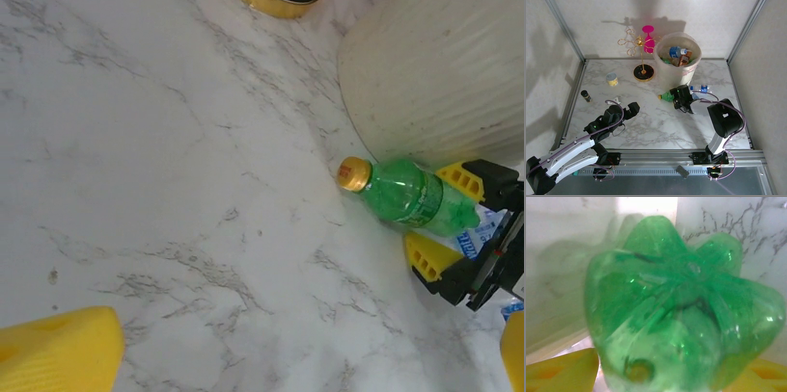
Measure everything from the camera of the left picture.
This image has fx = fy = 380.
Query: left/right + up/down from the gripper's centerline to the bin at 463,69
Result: About 11.8 centimetres to the right and 2.5 centimetres up.
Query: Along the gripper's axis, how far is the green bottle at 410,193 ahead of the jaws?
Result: Estimated 23.9 centimetres.
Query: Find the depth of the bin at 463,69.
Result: Roughly 29.6 centimetres.
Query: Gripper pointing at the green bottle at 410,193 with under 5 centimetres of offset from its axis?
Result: No
